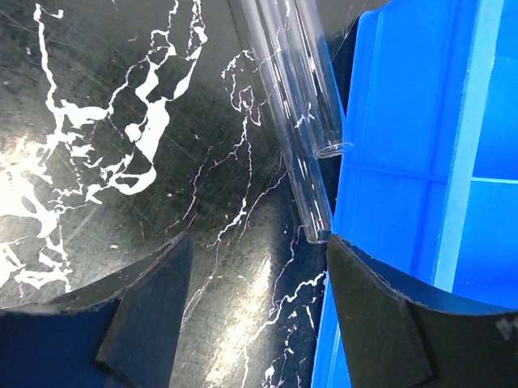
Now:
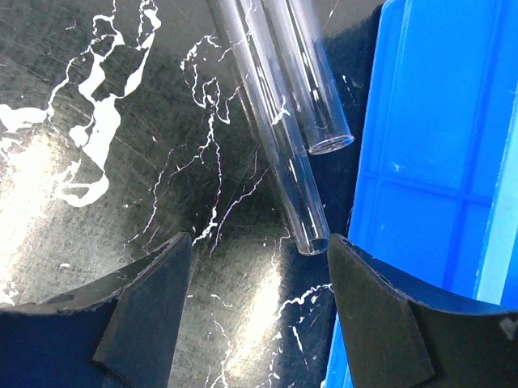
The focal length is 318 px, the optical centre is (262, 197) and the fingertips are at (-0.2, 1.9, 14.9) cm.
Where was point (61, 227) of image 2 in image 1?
[112, 212]
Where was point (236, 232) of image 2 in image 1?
[262, 220]
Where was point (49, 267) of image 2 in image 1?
[100, 248]
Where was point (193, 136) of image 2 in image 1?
[230, 135]
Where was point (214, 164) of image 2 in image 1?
[245, 160]
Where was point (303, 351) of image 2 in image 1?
[314, 328]
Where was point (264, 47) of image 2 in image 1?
[289, 63]
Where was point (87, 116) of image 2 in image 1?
[141, 116]
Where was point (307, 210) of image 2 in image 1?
[315, 205]
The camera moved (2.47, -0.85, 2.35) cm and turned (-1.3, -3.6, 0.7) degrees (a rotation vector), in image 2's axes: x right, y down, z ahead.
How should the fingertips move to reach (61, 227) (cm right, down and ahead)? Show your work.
Same point in image 1: (112, 212)
Lens distortion: small
With the camera's turn undone = (112, 212) rotated by (1.3, 3.6, -0.7) degrees = (136, 206)
Parallax in x = 136 - 61 = 75 px
Pixels from centre = 136 - 262 = -126 px
Depth = (focal length × move right - pixels from centre × move ahead) / parallax = (318 × 2.47 - (-126) × 2.35) / 75 = (785.46 - (-296.1)) / 75 = 1081.56 / 75 = 14.4 cm
Right of the camera = (x - centre x) × depth / focal length = (61 - 262) × 14.4 / 318 = -9.1 cm
Down from the camera = (y - centre y) × depth / focal length = (227 - 197) × 14.4 / 318 = 1.4 cm
Offset = (right, down, depth) - fingertips = (-9.1, 1.4, 14.4) - (-0.2, 1.9, 14.9) = (-8.9, -0.5, -0.5) cm
Between the fingers? no
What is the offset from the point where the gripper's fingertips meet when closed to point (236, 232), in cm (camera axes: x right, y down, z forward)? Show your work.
Same point in image 1: (262, 220)
Lens distortion: small
With the camera's turn undone = (262, 220) rotated by (1.3, 3.6, -0.7) degrees = (282, 213)
Parallax in x = 282 - 236 = 46 px
Pixels from centre = 282 - 262 = 20 px
Depth = (focal length × move right - pixels from centre × move ahead) / parallax = (318 × 2.47 - 20 × 2.35) / 46 = (785.46 - 47) / 46 = 738.46 / 46 = 16.1 cm
Right of the camera = (x - centre x) × depth / focal length = (236 - 262) × 16.1 / 318 = -1.3 cm
Down from the camera = (y - centre y) × depth / focal length = (232 - 197) × 16.1 / 318 = 1.8 cm
Offset = (right, down, depth) - fingertips = (-1.3, 1.8, 16.1) - (-0.2, 1.9, 14.9) = (-1.1, -0.1, 1.2) cm
Between the fingers? maybe
